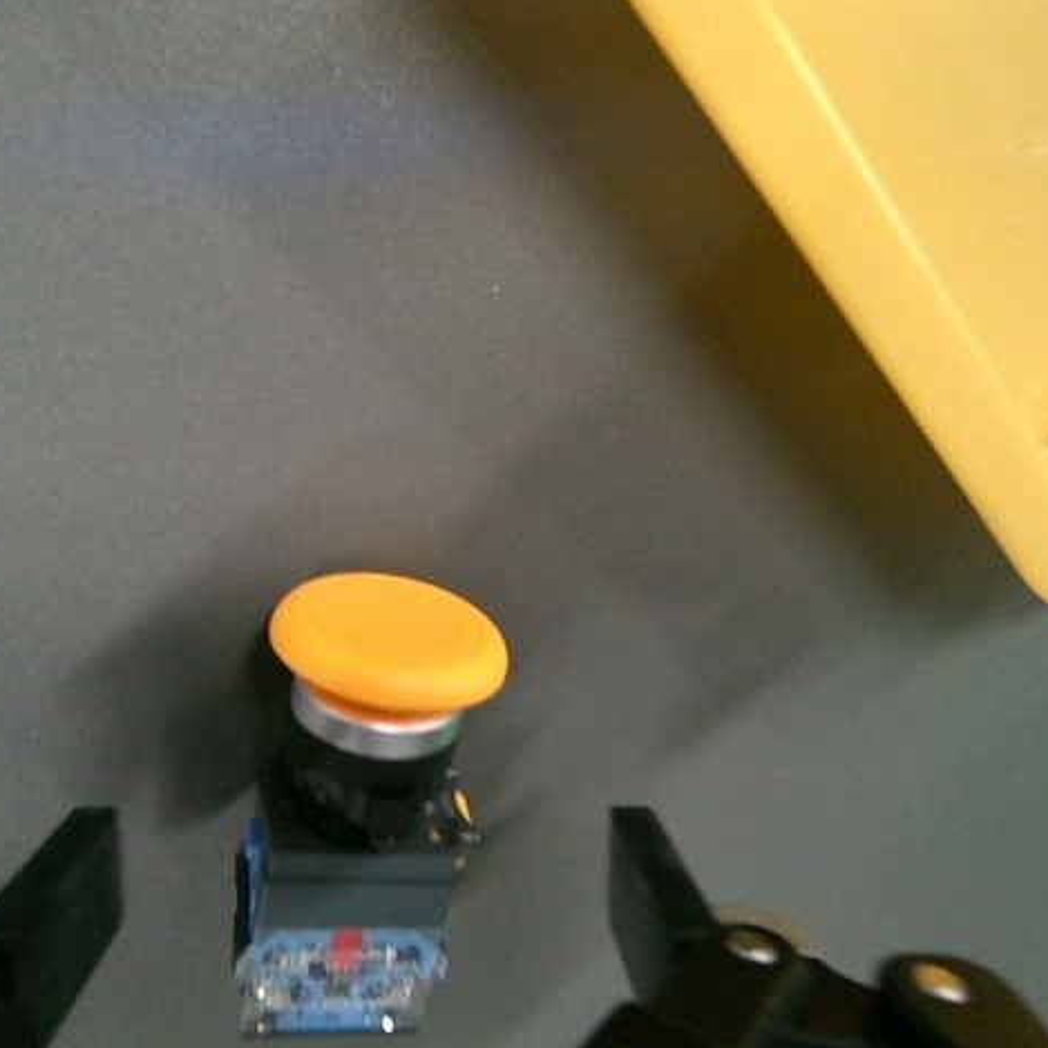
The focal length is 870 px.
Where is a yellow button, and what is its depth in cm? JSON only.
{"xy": [385, 642], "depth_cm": 13.7}
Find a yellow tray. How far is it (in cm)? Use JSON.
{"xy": [921, 135], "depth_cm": 15.1}
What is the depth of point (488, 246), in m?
0.14
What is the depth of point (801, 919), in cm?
20.9
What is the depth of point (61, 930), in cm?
12.8
